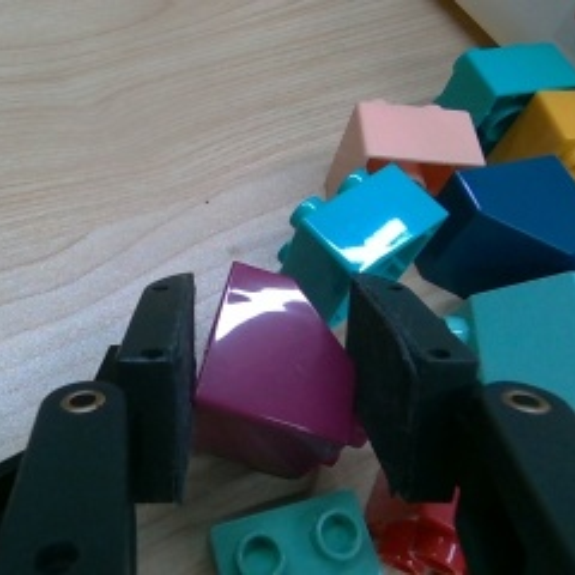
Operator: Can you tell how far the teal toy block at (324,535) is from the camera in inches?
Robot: 4.0
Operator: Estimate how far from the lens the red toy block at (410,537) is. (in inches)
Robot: 3.8
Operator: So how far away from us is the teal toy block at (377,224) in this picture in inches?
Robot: 4.6
